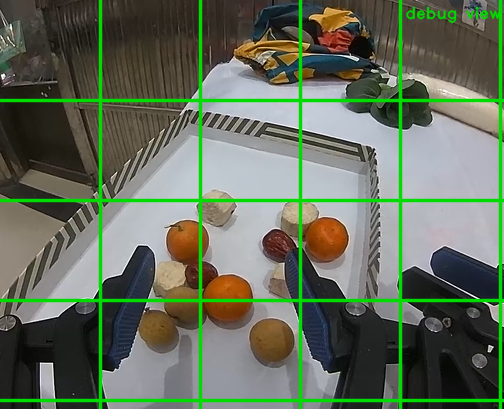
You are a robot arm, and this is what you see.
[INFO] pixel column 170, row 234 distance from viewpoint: 197 millimeters.
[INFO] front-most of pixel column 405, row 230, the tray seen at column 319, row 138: Pixel column 405, row 230.
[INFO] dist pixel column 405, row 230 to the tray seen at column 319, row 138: 133 millimeters.
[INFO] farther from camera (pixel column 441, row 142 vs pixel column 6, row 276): Pixel column 6, row 276.
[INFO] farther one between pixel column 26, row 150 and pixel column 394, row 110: Pixel column 26, row 150.
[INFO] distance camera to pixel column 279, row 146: 314 millimeters.
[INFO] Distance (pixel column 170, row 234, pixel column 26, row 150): 1904 millimeters.
